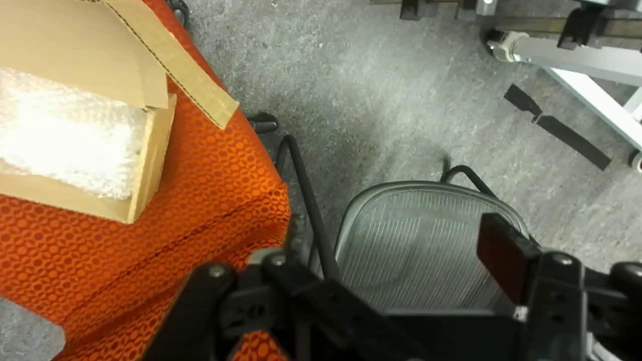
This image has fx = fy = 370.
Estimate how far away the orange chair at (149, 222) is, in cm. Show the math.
True span ≈ 47.1 cm
Endpoints: (25, 307), (262, 146)
Apparent span = √((262 − 25)² + (307 − 146)²) = 287 px
Depth = focal length × true span ÷ apparent span = 370 × 47.1 ÷ 287 = 60.7 cm
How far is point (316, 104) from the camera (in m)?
1.071
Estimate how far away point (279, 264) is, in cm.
11.6
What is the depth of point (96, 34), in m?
0.375
